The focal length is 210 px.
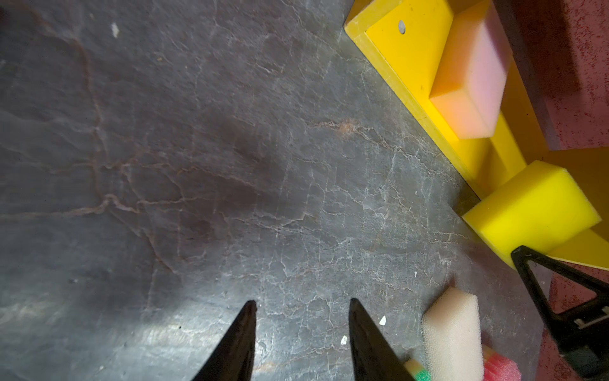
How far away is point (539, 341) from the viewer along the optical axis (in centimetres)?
48.3

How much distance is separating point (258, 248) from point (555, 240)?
0.293 m

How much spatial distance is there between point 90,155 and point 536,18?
0.598 metres

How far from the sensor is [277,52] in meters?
0.138

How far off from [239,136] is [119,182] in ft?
0.202

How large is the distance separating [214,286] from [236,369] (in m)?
0.063

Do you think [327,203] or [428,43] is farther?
[428,43]

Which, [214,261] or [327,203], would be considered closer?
[214,261]

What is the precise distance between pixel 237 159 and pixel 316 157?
0.186 feet

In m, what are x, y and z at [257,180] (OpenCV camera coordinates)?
(-0.028, -0.005, 0.134)

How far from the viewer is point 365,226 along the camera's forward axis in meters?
0.185

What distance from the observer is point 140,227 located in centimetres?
10.5

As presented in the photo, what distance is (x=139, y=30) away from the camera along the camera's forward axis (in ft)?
0.334

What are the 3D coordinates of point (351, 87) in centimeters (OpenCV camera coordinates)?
(3.9, -7.6, 17.1)

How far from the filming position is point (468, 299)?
240mm

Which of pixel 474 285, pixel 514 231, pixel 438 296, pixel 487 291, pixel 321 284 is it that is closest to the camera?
pixel 321 284

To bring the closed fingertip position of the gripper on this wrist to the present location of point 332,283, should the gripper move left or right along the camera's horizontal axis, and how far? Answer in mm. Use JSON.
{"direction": "right", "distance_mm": 24}

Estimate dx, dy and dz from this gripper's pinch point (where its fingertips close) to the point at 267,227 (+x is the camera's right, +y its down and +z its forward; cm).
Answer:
(-2.2, -2.8, 4.5)

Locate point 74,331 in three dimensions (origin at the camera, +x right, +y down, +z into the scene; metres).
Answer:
(-0.100, 0.058, 0.094)

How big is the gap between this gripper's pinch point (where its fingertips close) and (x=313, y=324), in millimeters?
79

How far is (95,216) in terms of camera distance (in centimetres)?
9.6

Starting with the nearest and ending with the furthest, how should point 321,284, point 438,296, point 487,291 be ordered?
1. point 321,284
2. point 438,296
3. point 487,291

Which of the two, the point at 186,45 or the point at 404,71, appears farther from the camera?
the point at 404,71

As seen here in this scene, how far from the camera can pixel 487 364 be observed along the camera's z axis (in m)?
0.282

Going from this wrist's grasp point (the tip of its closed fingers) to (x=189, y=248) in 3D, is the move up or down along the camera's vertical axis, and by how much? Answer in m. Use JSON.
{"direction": "up", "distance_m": 0.021}

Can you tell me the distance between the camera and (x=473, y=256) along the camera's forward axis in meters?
0.296

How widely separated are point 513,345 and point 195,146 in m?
0.605
